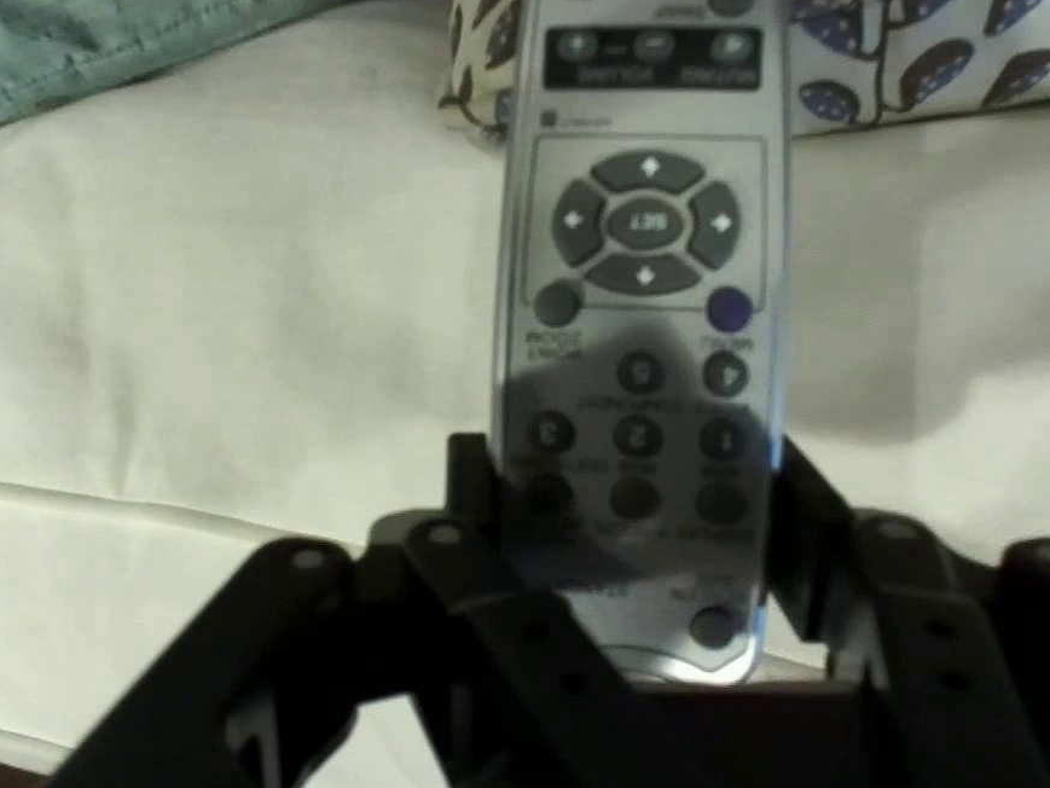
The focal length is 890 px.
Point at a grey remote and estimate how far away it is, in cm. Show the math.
Location: (644, 202)
Opposite edges: (497, 313), (782, 322)
Apparent span = sqrt((782 - 497)^2 + (322 - 313)^2) = 285 px
Actual span: about 4.7 cm
Depth = focal length * actual span / apparent span = 890 * 4.7 / 285 = 14.7 cm
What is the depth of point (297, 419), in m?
0.28
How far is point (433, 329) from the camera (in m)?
0.26
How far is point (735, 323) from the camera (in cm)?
14.6
